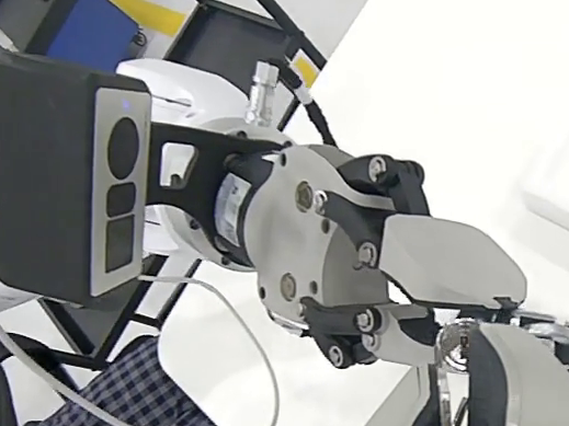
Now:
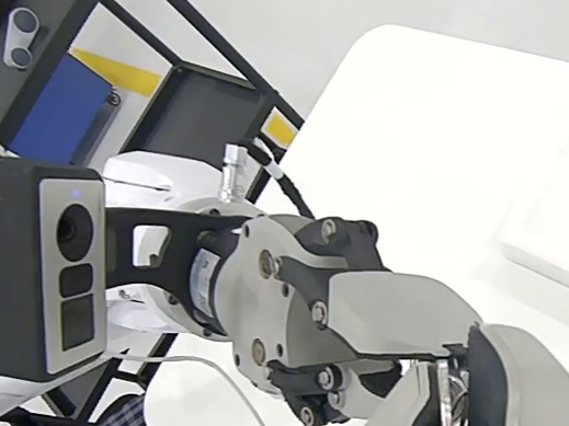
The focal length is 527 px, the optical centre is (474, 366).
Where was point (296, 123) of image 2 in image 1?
[319, 63]
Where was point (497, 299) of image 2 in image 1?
[518, 251]
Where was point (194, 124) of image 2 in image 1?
[220, 63]
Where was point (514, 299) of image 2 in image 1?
[534, 252]
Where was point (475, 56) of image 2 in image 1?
out of view
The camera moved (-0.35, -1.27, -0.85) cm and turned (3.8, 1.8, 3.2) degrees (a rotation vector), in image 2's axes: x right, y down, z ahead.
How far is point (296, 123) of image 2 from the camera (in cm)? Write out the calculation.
Match in image 1: (319, 63)
Lens distortion: too large to triangulate
Depth ≈ 108.5 cm
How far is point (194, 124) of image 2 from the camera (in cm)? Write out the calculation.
Match in image 1: (220, 63)
Lens distortion: too large to triangulate
Depth ≈ 109.5 cm
